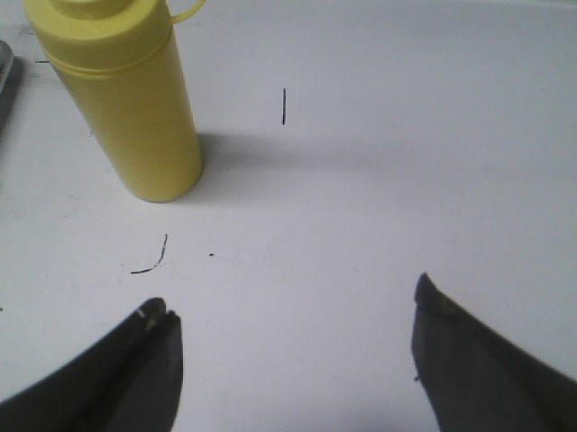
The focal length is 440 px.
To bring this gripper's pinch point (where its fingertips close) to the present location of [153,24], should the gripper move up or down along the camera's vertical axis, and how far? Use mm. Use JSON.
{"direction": "up", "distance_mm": 118}

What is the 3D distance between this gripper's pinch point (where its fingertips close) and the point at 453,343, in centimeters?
4.1

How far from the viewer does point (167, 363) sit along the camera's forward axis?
0.104 metres

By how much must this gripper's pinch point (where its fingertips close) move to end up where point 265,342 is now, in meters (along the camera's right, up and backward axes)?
(-0.017, -0.063, -0.191)

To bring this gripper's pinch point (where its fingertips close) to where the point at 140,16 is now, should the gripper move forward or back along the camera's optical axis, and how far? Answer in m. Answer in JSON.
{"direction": "forward", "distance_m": 0.091}

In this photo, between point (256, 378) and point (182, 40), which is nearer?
point (256, 378)

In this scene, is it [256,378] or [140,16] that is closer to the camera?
[140,16]

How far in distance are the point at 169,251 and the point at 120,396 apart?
0.256m

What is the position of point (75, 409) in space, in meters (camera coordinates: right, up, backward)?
(-0.031, -0.031, -0.067)

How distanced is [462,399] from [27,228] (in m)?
0.332

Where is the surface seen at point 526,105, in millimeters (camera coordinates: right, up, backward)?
(222, 92, -411)

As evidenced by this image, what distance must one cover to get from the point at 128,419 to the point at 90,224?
0.913ft

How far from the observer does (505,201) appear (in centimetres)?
36.6

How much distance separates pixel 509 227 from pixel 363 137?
5.41 inches

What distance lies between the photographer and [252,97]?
39.6cm

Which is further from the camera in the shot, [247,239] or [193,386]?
[247,239]

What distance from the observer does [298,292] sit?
1.060 feet

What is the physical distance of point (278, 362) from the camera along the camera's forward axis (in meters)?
0.302

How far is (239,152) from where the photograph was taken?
0.371m

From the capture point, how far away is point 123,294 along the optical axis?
1.034ft

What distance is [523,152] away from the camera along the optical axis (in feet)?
1.273

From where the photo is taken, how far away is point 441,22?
0.449 meters

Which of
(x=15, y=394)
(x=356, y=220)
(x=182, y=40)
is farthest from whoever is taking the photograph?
(x=182, y=40)

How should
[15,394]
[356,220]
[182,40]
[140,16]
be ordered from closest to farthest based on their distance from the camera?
1. [140,16]
2. [15,394]
3. [356,220]
4. [182,40]

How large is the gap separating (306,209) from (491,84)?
8.73 inches

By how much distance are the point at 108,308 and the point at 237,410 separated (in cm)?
11.3

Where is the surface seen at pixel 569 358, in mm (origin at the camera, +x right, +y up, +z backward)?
(199, -108, -314)
